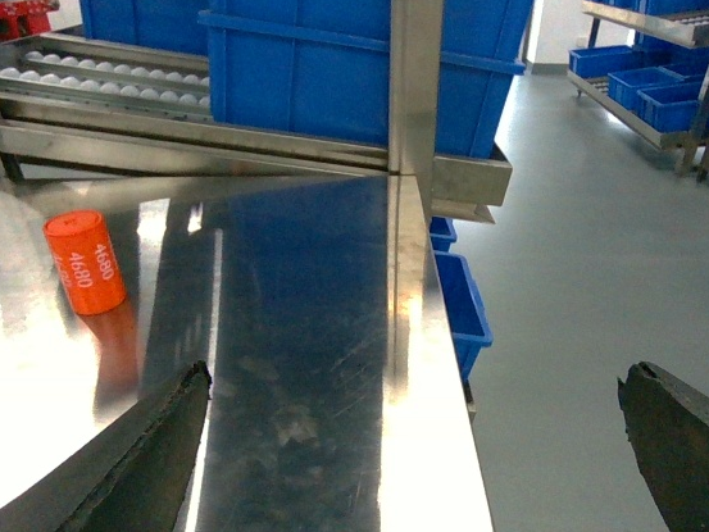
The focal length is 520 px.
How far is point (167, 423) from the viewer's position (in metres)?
0.086

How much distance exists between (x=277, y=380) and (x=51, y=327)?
21.3 centimetres

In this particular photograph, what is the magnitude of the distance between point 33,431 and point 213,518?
0.491ft

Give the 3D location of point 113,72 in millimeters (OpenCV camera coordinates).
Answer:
(-491, -396, 1048)

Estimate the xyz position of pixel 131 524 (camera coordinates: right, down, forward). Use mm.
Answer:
(-34, 39, 78)

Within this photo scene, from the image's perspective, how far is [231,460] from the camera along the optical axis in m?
0.327

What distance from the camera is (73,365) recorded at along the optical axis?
40.4 centimetres

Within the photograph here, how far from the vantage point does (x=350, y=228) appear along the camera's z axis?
0.611 metres

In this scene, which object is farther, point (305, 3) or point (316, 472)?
point (305, 3)

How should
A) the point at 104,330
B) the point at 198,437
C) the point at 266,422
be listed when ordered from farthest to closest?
the point at 104,330, the point at 266,422, the point at 198,437

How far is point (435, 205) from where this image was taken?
0.834 metres

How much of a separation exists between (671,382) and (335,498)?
0.837ft

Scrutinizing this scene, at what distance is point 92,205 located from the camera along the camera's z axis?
66.8 centimetres

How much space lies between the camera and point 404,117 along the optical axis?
0.700 m

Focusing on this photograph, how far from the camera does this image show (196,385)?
99mm

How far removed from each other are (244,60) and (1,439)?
1.973ft

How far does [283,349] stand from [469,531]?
0.654ft

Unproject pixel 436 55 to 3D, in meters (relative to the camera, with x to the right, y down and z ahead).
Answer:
(0.106, -0.271, 0.654)

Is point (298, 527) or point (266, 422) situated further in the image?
point (266, 422)

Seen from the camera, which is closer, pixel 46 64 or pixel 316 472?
pixel 316 472

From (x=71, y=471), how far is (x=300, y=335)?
0.364 metres

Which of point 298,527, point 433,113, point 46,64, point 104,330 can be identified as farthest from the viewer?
point 46,64

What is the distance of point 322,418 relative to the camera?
0.356m
